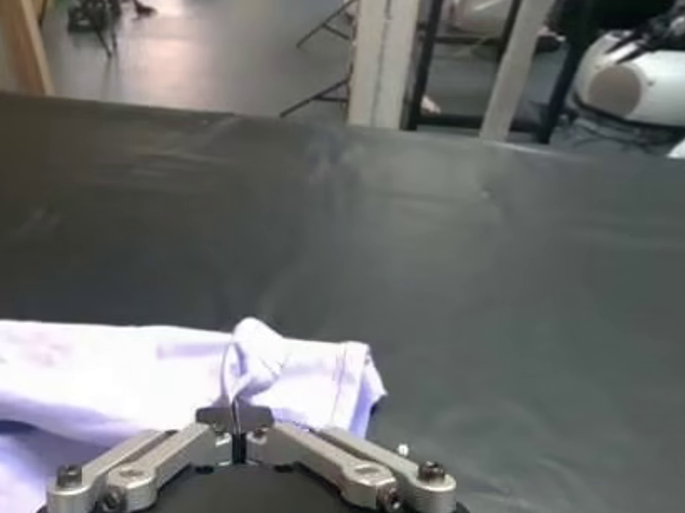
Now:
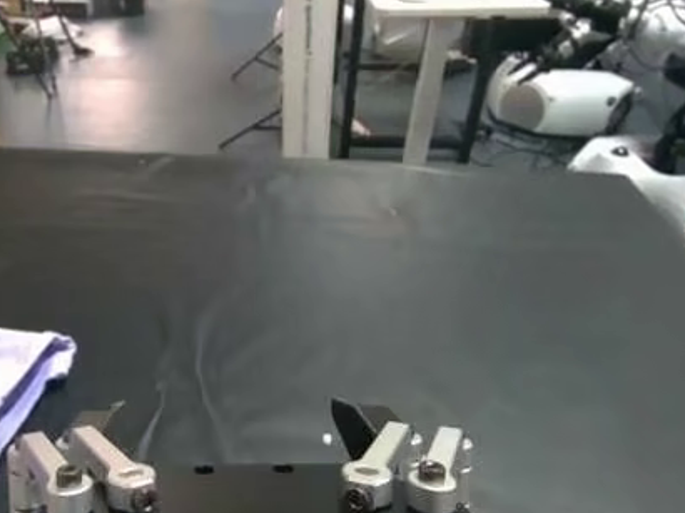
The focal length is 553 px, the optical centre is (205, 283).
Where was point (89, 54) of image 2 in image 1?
[151, 13]
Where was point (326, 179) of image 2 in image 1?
[408, 152]
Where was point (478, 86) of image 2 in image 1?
[568, 65]
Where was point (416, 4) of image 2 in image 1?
out of view
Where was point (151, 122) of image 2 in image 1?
[209, 87]
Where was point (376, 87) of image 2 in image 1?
[451, 62]
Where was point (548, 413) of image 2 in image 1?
[672, 443]
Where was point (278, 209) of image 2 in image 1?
[352, 181]
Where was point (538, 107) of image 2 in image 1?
[634, 92]
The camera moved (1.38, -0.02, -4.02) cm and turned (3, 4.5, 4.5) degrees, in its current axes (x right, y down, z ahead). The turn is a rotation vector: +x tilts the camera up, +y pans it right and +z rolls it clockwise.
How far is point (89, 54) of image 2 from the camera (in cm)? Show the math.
Same point in image 1: (151, 13)
Lens distortion: small
Corrected for the turn = (151, 13) rotated by (-3, -4.5, -4.5) degrees = (89, 52)
Shift in y = 52 - 54 = -2 px, too small to triangulate
Depth by eye ≈ 381.1 cm
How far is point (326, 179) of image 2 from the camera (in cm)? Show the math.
Same point in image 1: (408, 152)
Lens distortion: small
Corrected for the turn = (408, 152) rotated by (-3, -4.5, -4.5) degrees = (349, 172)
Shift in x = 349 - 326 = 23 px
Pixels from centre = 349 - 205 = 144 px
Depth = (focal length × move right - pixels from centre × move ahead) / shift = (553 × 1.38 - 144 × (-4.02)) / 23 = (763.14 - (-578.88)) / 23 = 1342.02 / 23 = 58.3 cm
